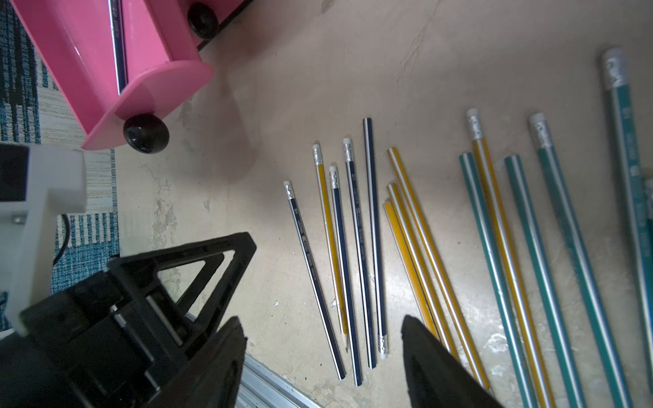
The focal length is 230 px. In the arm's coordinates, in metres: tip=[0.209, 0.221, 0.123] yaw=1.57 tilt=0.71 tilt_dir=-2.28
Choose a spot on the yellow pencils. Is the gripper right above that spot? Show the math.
Yellow pencils: pixel (413, 240)
Spot straight below the gripper: (397, 265)
Offset right in the image ≈ 0.013 m
Offset up in the image ≈ 0.021 m
Image right, in the arm's axes = (cos(yaw), sin(yaw)) = (cos(1.57), sin(1.57)) = (0.001, 1.000)
Image up, in the arm's axes = (-sin(yaw), cos(yaw)) = (-1.000, 0.001)
Move = offset right × image right + offset up × image up = 0.013 × (0.001, 1.000) + 0.021 × (-1.000, 0.001) = (-0.021, 0.013) m
Target = tip + move = (0.209, 0.221) + (-0.021, 0.013) = (0.188, 0.234) m
Length of the move = √((-0.021)² + 0.013²) = 0.025 m
Lined up (within 0.02 m)? 0.025 ≥ 0.02, so no
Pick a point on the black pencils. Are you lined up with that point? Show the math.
Black pencils: pixel (360, 248)
Spot straight below the gripper: (397, 265)
Offset right in the image ≈ -0.030 m
Offset up in the image ≈ 0.011 m
Image right, in the arm's axes = (cos(yaw), sin(yaw)) = (cos(1.57), sin(1.57)) = (0.001, 1.000)
Image up, in the arm's axes = (-sin(yaw), cos(yaw)) = (-1.000, 0.001)
Move = offset right × image right + offset up × image up = -0.030 × (0.001, 1.000) + 0.011 × (-1.000, 0.001) = (-0.011, -0.030) m
Target = tip + move = (0.209, 0.221) + (-0.011, -0.030) = (0.198, 0.191) m
Length of the move = √((-0.011)² + (-0.030)²) = 0.032 m
Lined up (within 0.02 m)? 0.032 ≥ 0.02, so no
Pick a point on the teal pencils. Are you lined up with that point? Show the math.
Teal pencils: pixel (533, 247)
Spot straight below the gripper: (397, 265)
Offset right in the image ≈ 0.082 m
Offset up in the image ≈ 0.025 m
Image right, in the arm's axes = (cos(yaw), sin(yaw)) = (cos(1.57), sin(1.57)) = (0.001, 1.000)
Image up, in the arm's axes = (-sin(yaw), cos(yaw)) = (-1.000, 0.001)
Move = offset right × image right + offset up × image up = 0.082 × (0.001, 1.000) + 0.025 × (-1.000, 0.001) = (-0.025, 0.082) m
Target = tip + move = (0.209, 0.221) + (-0.025, 0.082) = (0.184, 0.303) m
Length of the move = √((-0.025)² + 0.082²) = 0.086 m
Lined up (within 0.02 m)? 0.086 ≥ 0.02, so no
